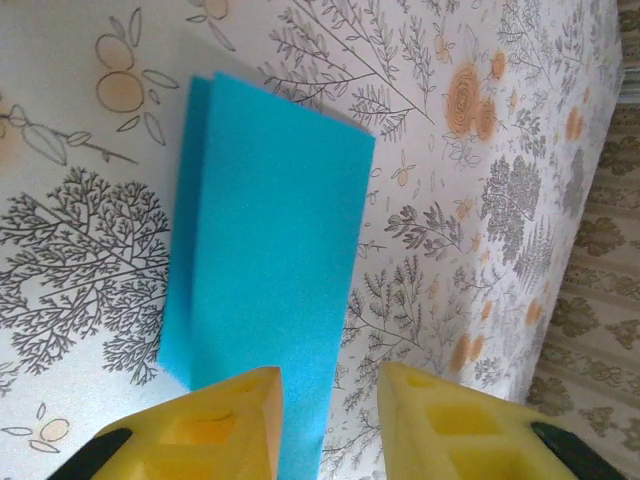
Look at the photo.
Question: how far is the teal paper seen at 285,174 off the gripper centerline, left or right?
Answer: 1.6 cm to the left

Question: How far should I advance the hand so its fingertips are level with the teal paper seen at 285,174?
(A) 4.1 cm
(B) 13.0 cm
(C) 7.3 cm
(D) 23.1 cm
Answer: C

Question: Does the robot need to move its hand up or down, as its camera sees things, to point at the teal paper seen at 285,174?
(A) down
(B) up
Answer: B

